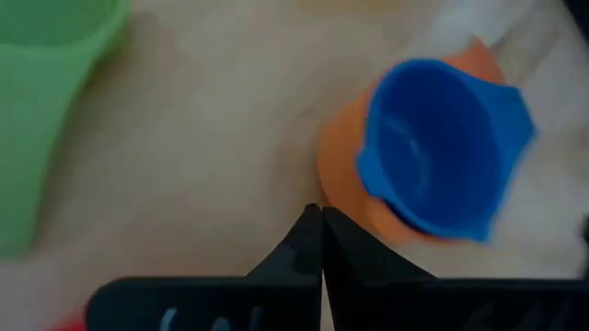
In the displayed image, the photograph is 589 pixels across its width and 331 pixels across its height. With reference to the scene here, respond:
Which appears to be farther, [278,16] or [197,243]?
[278,16]

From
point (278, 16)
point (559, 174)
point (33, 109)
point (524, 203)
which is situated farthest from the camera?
point (559, 174)

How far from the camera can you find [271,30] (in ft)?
0.560

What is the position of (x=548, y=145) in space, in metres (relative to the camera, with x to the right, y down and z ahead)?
(0.228, -0.021, 0.266)

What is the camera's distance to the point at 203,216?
0.141 m

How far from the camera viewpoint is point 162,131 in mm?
139

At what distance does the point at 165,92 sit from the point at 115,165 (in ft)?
0.134

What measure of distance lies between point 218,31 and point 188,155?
0.069 meters

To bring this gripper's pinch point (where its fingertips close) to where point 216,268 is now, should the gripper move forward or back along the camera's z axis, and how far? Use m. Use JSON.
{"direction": "forward", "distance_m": 0.030}

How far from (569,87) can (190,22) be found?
0.360 m

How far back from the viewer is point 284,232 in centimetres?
15.5

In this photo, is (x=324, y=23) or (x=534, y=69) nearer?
(x=324, y=23)

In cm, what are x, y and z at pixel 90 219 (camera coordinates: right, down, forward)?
(-8.6, 2.1, 12.3)

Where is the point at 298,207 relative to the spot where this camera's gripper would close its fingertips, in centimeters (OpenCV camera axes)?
(-0.9, 0.2, 5.1)

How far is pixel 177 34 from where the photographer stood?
0.487 ft

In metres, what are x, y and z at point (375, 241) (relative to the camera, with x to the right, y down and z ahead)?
(0.020, 0.018, 0.076)

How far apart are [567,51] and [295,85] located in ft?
1.059

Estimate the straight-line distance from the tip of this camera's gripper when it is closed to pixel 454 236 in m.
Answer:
0.057

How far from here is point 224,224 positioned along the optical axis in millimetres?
144

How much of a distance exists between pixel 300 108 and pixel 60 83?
108 mm

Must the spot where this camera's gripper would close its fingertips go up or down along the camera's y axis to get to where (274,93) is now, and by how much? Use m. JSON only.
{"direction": "up", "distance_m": 0.061}

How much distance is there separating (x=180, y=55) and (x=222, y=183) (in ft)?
0.220

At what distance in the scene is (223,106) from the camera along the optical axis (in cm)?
15.2

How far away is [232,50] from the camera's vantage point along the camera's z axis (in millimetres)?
159

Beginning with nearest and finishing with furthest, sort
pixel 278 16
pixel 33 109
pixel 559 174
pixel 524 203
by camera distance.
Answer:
pixel 33 109 < pixel 278 16 < pixel 524 203 < pixel 559 174

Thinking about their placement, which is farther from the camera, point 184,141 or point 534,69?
point 534,69

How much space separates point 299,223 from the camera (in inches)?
3.43
